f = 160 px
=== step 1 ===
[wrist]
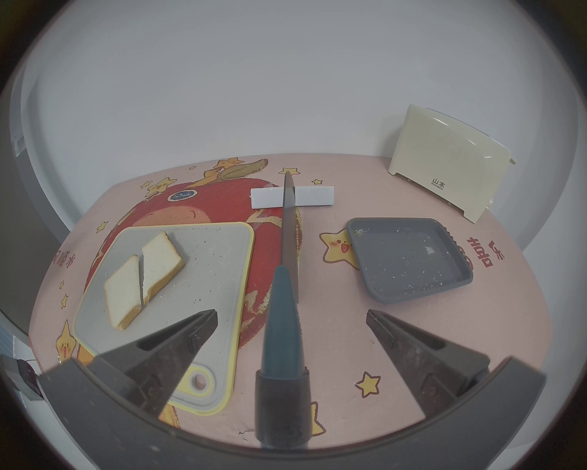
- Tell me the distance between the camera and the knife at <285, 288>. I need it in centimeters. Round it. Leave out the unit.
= 8
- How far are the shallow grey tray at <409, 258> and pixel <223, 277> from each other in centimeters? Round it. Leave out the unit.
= 21
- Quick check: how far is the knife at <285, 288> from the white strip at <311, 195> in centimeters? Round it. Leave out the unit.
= 16
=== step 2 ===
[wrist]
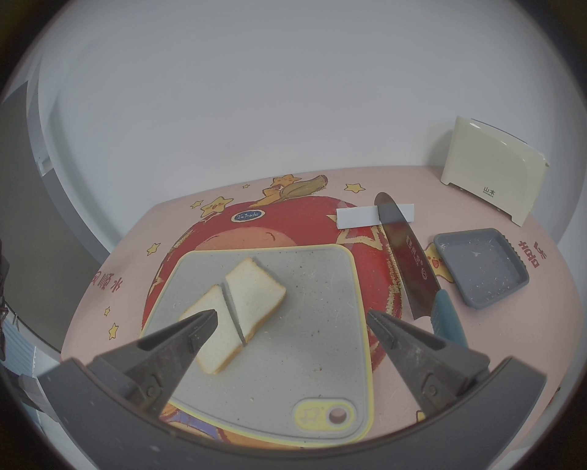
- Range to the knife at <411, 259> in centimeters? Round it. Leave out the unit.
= 12
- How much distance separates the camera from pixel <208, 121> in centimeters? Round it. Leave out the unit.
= 31
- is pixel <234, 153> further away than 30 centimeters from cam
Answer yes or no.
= Yes.
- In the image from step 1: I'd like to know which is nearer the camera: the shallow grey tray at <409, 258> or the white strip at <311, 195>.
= shallow grey tray
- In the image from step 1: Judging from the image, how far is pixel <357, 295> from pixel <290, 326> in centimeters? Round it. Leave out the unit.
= 10
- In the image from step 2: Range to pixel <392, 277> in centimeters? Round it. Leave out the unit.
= 15
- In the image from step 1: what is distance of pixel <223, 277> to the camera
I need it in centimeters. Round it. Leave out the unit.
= 15
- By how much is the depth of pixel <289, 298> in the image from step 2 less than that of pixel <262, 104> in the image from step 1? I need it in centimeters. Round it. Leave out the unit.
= 14
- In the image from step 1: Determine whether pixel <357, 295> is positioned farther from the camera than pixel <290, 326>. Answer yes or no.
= Yes.
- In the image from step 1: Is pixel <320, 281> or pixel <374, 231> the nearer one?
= pixel <320, 281>
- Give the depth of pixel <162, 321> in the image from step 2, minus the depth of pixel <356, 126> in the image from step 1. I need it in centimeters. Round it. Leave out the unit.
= -19
